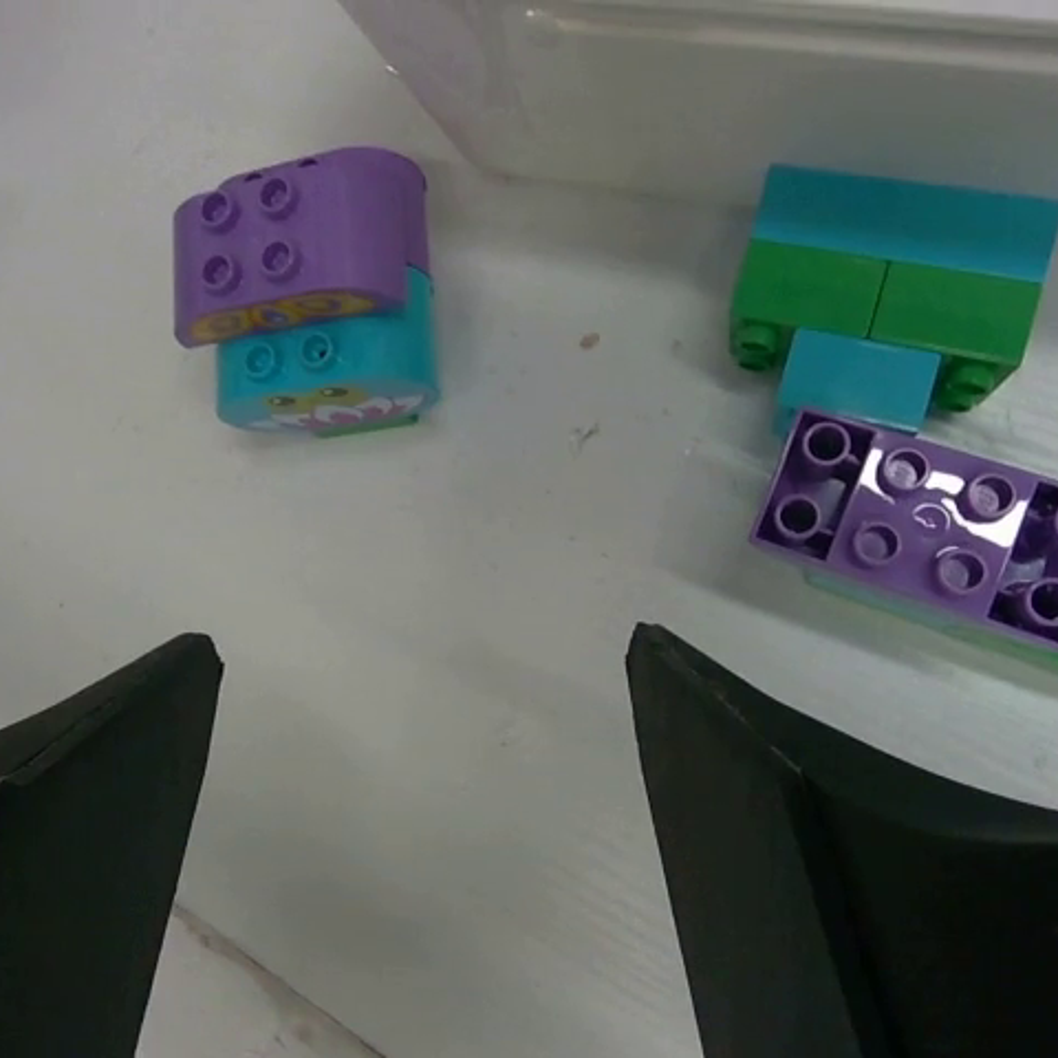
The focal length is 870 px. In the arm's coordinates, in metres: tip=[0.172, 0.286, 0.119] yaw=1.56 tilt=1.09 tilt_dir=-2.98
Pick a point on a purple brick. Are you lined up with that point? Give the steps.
Purple brick: at (999, 545)
Going straight down, the gripper lands at: (543, 667)
Gap right in the image: about 0.102 m
Gap up in the image: about 0.020 m
Image right, in the arm's axes = (cos(yaw), sin(yaw)) = (cos(1.56), sin(1.56)) = (0.011, 1.000)
Image up, in the arm's axes = (-sin(yaw), cos(yaw)) = (-1.000, 0.011)
Move = gap right * image right + gap up * image up = 0.102 * (0.011, 1.000) + 0.020 * (-1.000, 0.011) = (-0.019, 0.102) m
New position = tip + move = (0.172, 0.286) + (-0.019, 0.102) = (0.153, 0.388) m
Distance to move = sqrt((-0.019)^2 + 0.102^2) = 0.104 m
Lined up (within 0.02 m)? 0.104 >= 0.02, so no
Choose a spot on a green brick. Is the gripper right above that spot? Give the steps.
Green brick: at (792, 287)
Going straight down, the gripper lands at: (543, 667)
Gap right in the image: about 0.069 m
Gap up in the image: about 0.086 m
Image right, in the arm's axes = (cos(yaw), sin(yaw)) = (cos(1.56), sin(1.56)) = (0.011, 1.000)
Image up, in the arm's axes = (-sin(yaw), cos(yaw)) = (-1.000, 0.011)
Move = gap right * image right + gap up * image up = 0.069 * (0.011, 1.000) + 0.086 * (-1.000, 0.011) = (-0.085, 0.070) m
New position = tip + move = (0.172, 0.286) + (-0.085, 0.070) = (0.087, 0.356) m
Distance to move = sqrt((-0.085)^2 + 0.070^2) = 0.110 m
Lined up (within 0.02 m)? 0.110 >= 0.02, so no
